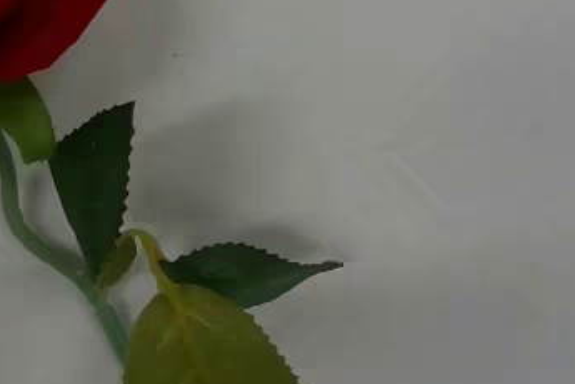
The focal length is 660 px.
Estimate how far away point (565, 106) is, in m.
0.182
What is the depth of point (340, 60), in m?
0.176
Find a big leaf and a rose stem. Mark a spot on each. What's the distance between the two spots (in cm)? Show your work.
Big leaf: pixel (92, 176), depth ≈ 16.9 cm
Rose stem: pixel (9, 182), depth ≈ 18.4 cm
Gap in the image plane ≈ 2.6 cm
Depth gap = 18.4 - 16.9 = 1.5 cm
Straight-line distance = √(gap in the image plane² + depth gap²) = √(2.6² + 1.5²) = 3.0 cm
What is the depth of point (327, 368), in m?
0.207
